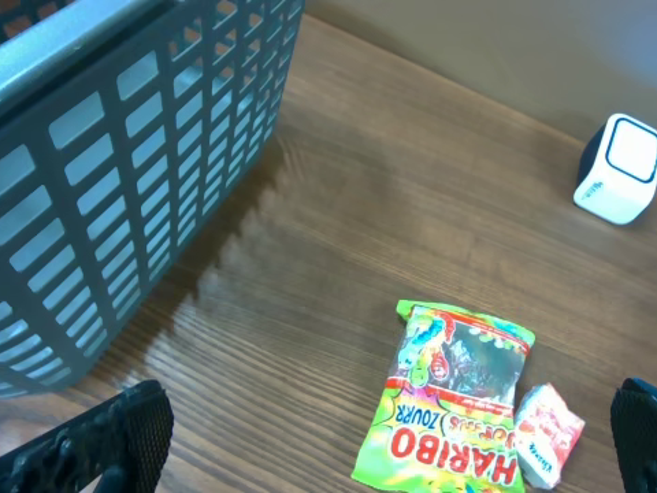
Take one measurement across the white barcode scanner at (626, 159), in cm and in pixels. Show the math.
True size ~ 13.9 cm
Opposite edges: (598, 216), (644, 124)
Size in pixels = sqrt((644 - 598)**2 + (216 - 124)**2) = 103 px
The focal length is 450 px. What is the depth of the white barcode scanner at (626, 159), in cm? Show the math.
Depth = focal length * true size / size in pixels = 450 * 13.9 / 103 = 60.7 cm
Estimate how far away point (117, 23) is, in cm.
16.1
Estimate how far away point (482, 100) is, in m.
0.684
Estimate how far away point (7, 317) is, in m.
0.202
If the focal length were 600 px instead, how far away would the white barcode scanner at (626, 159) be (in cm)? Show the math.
Depth = focal length * true size / size in pixels = 600 * 13.9 / 103 = 81.0 cm
